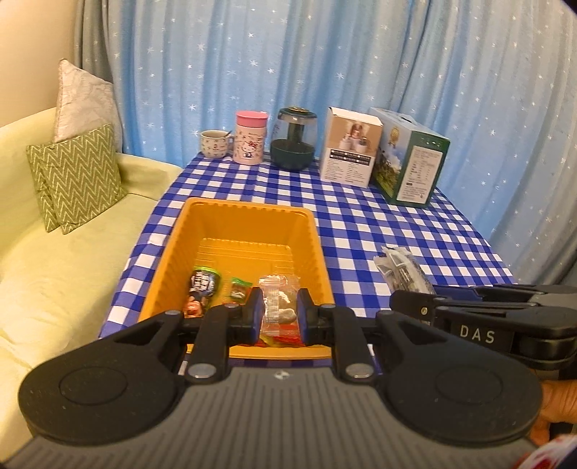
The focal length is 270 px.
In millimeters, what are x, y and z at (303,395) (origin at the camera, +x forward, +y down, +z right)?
(52, 38, 5)

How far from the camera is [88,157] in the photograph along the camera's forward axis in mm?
889

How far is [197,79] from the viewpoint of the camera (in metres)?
0.937

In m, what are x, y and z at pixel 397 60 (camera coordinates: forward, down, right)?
(0.707, -0.558, 0.385)

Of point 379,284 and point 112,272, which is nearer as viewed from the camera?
point 379,284

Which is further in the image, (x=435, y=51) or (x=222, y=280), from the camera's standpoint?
(x=435, y=51)

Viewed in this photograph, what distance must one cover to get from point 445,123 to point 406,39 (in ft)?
1.120

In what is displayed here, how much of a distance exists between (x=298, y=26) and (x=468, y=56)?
62.5 centimetres

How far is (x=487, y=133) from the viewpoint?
75.5cm

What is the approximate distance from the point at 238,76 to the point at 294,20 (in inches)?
12.16

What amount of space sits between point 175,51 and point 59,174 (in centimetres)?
70.6

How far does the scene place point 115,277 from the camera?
30.11 inches

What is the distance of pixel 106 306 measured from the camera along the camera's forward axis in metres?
0.713

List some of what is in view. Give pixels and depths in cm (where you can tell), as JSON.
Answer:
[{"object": "dark green jar", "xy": [294, 139], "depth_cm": 72.2}, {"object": "white box", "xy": [352, 146], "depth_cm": 66.1}, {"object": "dark packet", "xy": [203, 285], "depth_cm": 35.8}, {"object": "pink mug", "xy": [251, 137], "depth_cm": 70.4}, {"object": "clear snack packet", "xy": [280, 299]}, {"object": "small cup", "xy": [215, 143], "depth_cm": 71.5}]

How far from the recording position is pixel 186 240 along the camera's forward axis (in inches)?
15.50

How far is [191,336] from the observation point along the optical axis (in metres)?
0.089

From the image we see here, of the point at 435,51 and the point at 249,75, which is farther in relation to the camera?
the point at 249,75

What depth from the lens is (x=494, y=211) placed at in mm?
932
